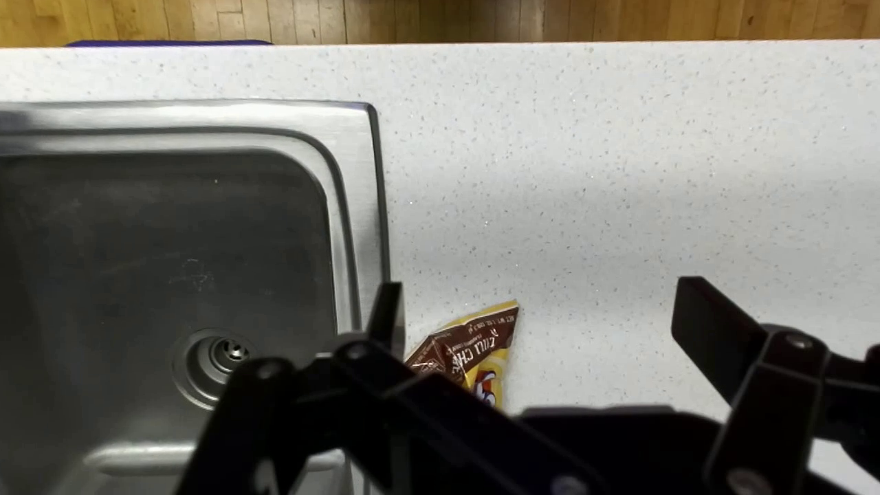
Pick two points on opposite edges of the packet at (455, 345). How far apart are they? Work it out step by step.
Actual span ≈ 7.7 cm
Edge pixels: (423, 340), (508, 354)
Span in the image = √((508 − 423)² + (354 − 340)²) = 86 px
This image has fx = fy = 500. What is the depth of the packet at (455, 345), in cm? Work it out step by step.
Depth = focal length × actual span / span in the image = 500 × 7.7 / 86 = 44.8 cm
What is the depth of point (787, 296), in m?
0.455
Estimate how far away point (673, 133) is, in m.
0.407
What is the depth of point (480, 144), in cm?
40.6
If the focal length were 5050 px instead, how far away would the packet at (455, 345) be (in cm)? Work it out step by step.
Depth = focal length × actual span / span in the image = 5050 × 7.7 / 86 = 452.2 cm
